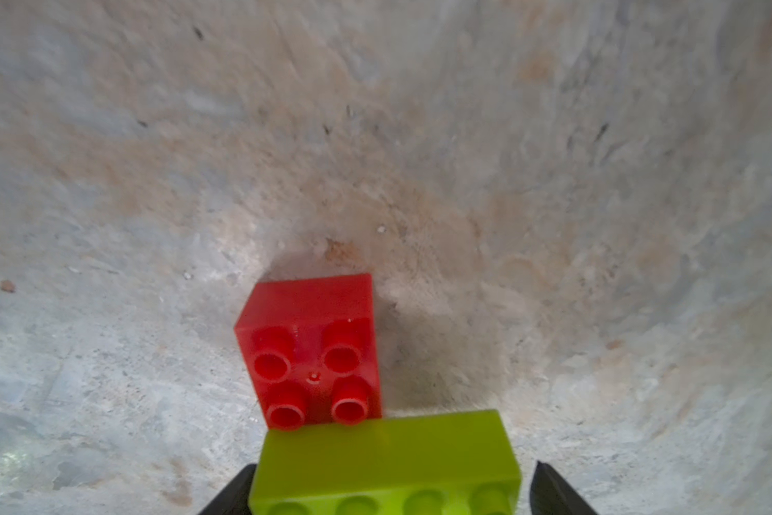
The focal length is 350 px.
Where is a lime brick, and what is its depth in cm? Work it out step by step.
Location: (371, 491)
Edges: (249, 505), (519, 485)
Apparent size = √((519 − 249)² + (505 − 485)²) = 271 px
Real size ≈ 6.3 cm
Distance from the camera = focal length × real size ÷ apparent size = 350 × 6.3 ÷ 271 = 8.1 cm
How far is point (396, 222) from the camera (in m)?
0.09
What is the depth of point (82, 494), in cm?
13.5
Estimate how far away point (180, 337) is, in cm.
10.3
